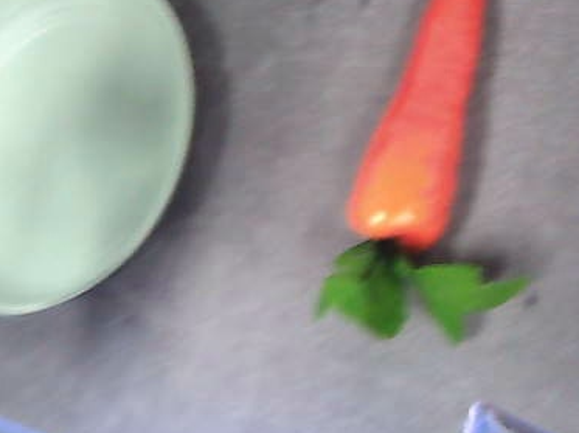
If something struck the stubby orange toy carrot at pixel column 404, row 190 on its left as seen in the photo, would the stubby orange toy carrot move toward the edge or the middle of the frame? the edge
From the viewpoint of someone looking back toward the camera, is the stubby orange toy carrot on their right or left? left
